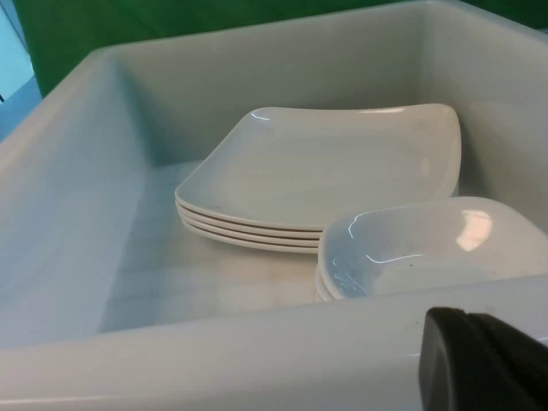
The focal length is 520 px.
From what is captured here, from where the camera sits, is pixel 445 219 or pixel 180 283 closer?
pixel 445 219

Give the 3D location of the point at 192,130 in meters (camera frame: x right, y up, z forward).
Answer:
(-0.096, 0.088, 0.609)

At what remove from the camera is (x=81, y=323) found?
1.144 feet

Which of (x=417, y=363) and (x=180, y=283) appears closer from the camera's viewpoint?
(x=417, y=363)

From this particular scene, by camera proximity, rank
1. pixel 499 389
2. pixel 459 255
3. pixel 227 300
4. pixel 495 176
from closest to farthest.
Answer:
pixel 499 389 < pixel 459 255 < pixel 227 300 < pixel 495 176

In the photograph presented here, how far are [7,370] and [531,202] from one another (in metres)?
0.375

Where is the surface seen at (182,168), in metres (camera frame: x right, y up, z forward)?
(-0.107, 0.043, 0.607)

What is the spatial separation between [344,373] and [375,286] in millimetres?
152

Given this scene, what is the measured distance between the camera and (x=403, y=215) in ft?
1.052

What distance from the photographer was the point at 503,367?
0.296 feet

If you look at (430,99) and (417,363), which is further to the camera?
(430,99)

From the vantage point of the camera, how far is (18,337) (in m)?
0.277

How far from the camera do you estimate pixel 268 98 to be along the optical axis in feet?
1.956

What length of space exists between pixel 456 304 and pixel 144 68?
0.498 m

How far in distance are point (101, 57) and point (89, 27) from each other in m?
0.070

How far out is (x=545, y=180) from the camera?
0.381m

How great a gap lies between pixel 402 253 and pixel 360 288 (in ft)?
0.146

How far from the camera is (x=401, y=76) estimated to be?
59.3cm

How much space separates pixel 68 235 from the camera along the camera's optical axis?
1.201 feet

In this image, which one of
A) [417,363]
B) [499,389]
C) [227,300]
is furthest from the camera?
[227,300]

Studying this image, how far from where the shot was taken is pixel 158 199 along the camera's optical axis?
542mm

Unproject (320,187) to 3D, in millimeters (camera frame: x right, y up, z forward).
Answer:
(41, 16, 463)
